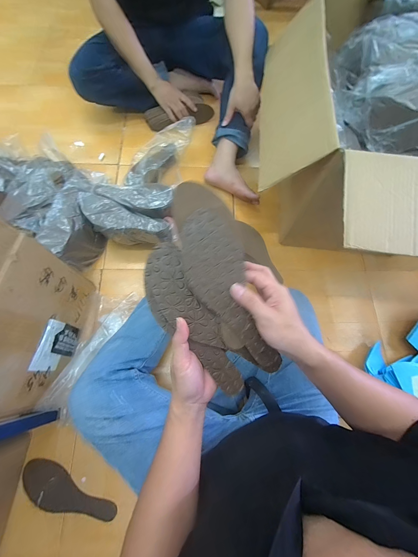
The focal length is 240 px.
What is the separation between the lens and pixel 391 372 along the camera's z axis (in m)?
0.541

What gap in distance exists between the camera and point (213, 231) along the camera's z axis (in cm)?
31.5

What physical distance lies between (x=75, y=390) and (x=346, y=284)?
2.497ft

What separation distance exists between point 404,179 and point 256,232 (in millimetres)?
327

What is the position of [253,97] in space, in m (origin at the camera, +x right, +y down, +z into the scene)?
(0.137, -0.556, 0.748)

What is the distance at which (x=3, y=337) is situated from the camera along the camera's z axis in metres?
0.405

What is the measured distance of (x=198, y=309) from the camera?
1.066 ft

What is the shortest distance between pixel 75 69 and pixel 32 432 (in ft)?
3.356

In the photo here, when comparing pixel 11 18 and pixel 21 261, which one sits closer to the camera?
pixel 21 261

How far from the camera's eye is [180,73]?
993 millimetres

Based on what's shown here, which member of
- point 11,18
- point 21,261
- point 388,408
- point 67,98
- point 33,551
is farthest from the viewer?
point 11,18

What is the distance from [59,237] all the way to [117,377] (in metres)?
0.384

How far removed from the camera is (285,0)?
1352 mm

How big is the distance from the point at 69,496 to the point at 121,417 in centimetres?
30.0

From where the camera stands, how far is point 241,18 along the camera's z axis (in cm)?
68.6

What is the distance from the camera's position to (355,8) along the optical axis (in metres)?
0.655

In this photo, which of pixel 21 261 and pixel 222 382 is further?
pixel 21 261

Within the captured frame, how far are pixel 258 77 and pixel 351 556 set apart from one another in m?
0.995

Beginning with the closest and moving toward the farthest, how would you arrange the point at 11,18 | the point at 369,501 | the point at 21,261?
the point at 369,501, the point at 21,261, the point at 11,18

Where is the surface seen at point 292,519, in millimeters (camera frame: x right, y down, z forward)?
(64, 184, 186)

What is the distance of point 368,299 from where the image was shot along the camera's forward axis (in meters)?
0.744

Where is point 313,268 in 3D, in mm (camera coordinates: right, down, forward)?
(324, -30, 758)

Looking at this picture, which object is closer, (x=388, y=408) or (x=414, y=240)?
(x=388, y=408)
